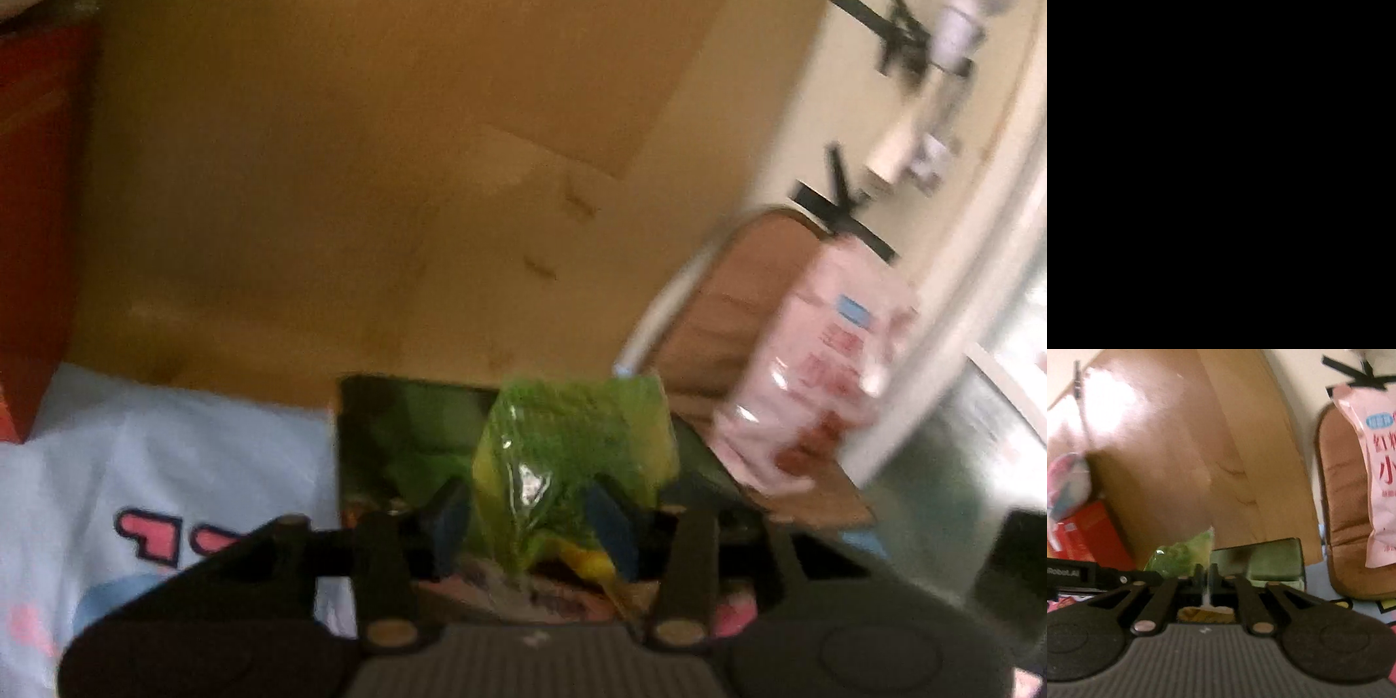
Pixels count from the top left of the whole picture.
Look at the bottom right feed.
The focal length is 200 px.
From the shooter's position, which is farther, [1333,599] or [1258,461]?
[1258,461]

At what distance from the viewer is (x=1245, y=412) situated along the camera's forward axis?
0.25m

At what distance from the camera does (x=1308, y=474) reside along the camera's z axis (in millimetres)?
282

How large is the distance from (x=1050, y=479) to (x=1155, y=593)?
0.40 metres

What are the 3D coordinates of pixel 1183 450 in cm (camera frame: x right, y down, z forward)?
(-6.1, -12.0, 31.0)

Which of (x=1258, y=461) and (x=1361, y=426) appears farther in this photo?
(x=1258, y=461)

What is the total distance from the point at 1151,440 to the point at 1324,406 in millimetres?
291

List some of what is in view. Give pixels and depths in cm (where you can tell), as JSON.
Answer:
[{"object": "brown cushion", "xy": [1340, 510], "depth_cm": 27.3}, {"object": "pink snack bag", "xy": [1389, 478]}, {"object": "red box", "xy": [1093, 531], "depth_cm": 36.4}, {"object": "pastel bag", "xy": [1063, 486], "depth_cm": 30.4}]

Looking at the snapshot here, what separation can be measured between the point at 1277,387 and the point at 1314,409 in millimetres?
62

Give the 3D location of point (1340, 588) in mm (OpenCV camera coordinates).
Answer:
(151, 81, 210)

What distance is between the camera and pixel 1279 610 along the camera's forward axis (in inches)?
2.70

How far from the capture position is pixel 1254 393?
0.775 ft

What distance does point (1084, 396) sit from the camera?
1.024 feet

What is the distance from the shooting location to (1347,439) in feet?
0.73

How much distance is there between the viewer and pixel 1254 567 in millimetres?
199

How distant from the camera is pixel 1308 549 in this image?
323mm

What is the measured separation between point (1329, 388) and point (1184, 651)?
0.34 meters

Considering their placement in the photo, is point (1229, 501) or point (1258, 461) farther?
point (1229, 501)
